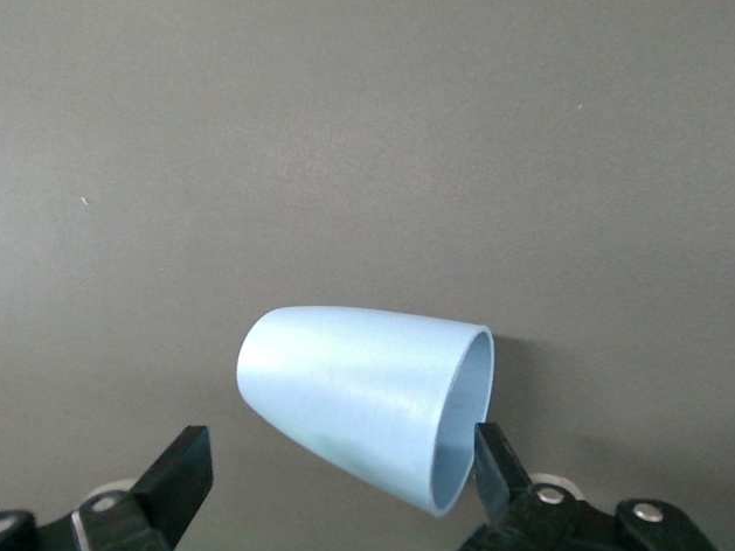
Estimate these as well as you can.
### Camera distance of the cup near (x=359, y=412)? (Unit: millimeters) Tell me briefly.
About 167 mm.

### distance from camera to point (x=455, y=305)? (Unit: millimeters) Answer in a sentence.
Its depth is about 228 mm.

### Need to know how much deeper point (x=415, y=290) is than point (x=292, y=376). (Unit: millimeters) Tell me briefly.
49 mm behind.

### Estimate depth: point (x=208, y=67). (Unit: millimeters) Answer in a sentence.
Point (x=208, y=67) sits about 294 mm away.

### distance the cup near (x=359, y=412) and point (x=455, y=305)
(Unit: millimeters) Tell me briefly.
Estimated: 85 mm.

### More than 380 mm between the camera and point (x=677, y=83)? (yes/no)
No

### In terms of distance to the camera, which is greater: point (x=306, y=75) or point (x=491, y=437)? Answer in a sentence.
Point (x=306, y=75) is the farther one.

